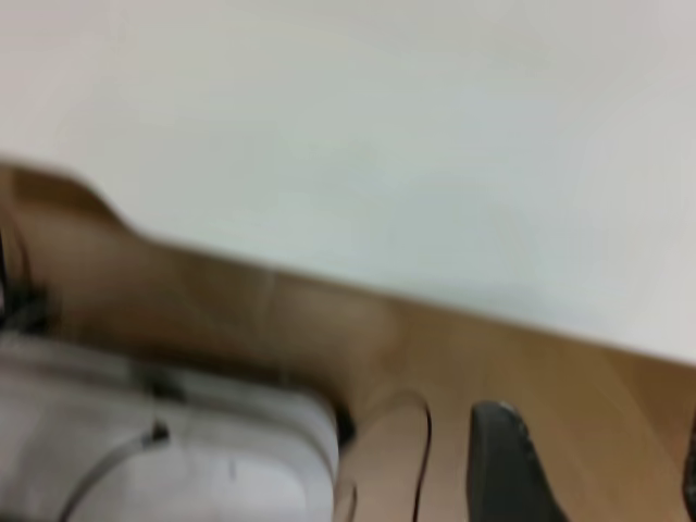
distance from pixel (116, 170) to pixel (487, 34) (cm): 24
camera-to-pixel (623, 208) distance (cm): 40
dist pixel (204, 37) to pixel (667, 17) (cm): 27
camera range to pixel (116, 170) (cm): 40
distance from pixel (241, 195) to pixel (386, 67) (cm): 12
depth at pixel (487, 34) (cm): 39
pixel (204, 37) observed depth (cm): 40
pixel (667, 17) distance from viewpoint (cm): 39
